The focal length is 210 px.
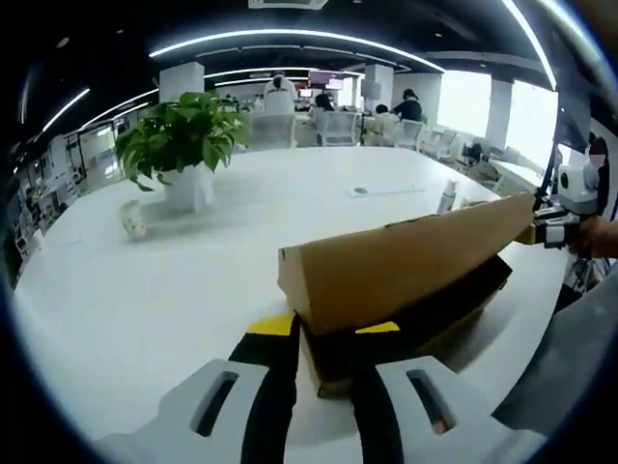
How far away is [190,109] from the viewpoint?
292 mm

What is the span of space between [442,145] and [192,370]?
4.000 meters

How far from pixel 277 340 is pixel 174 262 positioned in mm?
349

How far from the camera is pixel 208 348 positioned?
0.643ft

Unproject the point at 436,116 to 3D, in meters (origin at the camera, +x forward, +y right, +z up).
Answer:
(4.378, 3.292, 2.968)

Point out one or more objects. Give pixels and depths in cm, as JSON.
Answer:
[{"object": "potted plant", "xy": [178, 145], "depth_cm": 34.3}]

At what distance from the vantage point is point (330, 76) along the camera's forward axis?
2.812 meters

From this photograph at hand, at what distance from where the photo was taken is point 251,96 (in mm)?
5423

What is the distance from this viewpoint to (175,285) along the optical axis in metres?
0.271

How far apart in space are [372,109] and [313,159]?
329.1 cm

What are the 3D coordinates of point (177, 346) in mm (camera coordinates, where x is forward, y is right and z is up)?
(187, -187, -162)

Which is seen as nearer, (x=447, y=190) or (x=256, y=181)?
(x=447, y=190)

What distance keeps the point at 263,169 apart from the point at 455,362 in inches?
30.66

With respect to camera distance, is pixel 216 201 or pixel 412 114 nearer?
pixel 216 201

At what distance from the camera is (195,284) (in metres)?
0.280

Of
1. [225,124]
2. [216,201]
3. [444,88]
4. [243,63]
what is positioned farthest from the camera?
[243,63]

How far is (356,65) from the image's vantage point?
16.838ft

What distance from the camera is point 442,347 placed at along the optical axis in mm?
197
